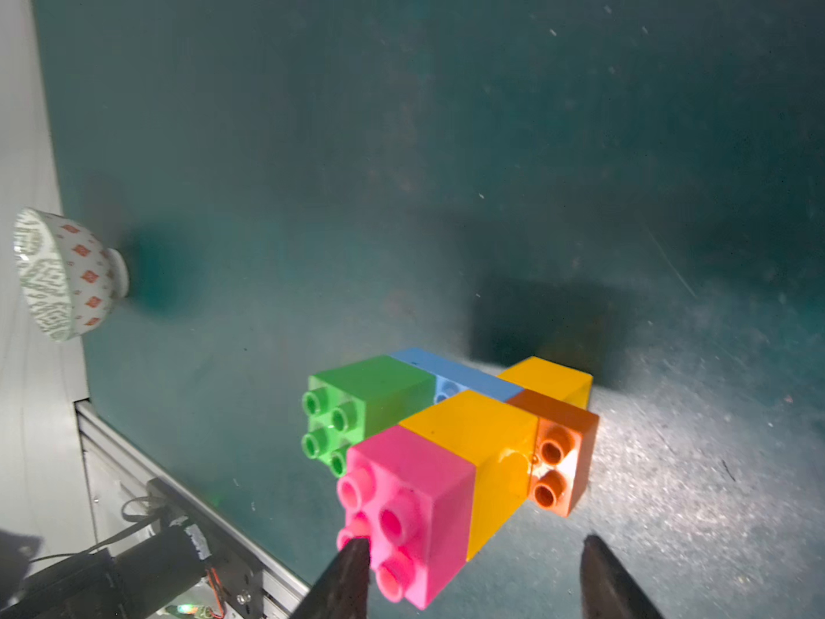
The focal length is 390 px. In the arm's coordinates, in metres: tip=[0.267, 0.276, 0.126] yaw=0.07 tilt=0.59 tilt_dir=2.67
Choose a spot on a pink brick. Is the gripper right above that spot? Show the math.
Pink brick: pixel (410, 511)
Spot straight below the gripper: (527, 482)
Error right in the picture: about -0.014 m
Error up in the picture: about 0.010 m, ignoring height (the point only appears below the landing spot because of the viewpoint)
Picture right, in the arm's axes = (cos(yaw), sin(yaw)) = (cos(0.07), sin(0.07)) = (0.998, 0.070)
Picture up, in the arm's axes = (-sin(yaw), cos(yaw)) = (-0.070, 0.998)
Move = error right * picture right + error up * picture up = -0.014 * (0.998, 0.070) + 0.010 * (-0.070, 0.998) = (-0.015, 0.009) m
Goal = tip + move = (0.267, 0.276) + (-0.015, 0.009) = (0.252, 0.285) m
Length of the move = sqrt((-0.015)^2 + 0.009^2) = 0.017 m
Lined up (within 0.02 m)? 0.017 < 0.02, so yes
